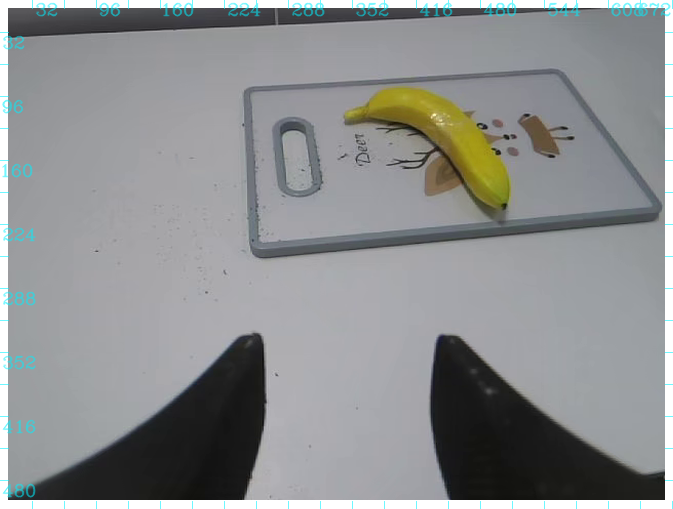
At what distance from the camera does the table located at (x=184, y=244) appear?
approx. 42.5 centimeters
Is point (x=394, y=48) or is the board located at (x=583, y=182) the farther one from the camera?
point (x=394, y=48)
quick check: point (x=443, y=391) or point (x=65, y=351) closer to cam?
point (x=443, y=391)
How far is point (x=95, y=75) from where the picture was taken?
approx. 57.9 centimeters
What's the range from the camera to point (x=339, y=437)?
approx. 32.5 centimeters
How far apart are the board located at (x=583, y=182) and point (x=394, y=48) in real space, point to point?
approx. 27.8 centimeters
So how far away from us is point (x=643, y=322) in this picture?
approx. 37.6 centimeters
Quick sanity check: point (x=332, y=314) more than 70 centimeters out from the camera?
no
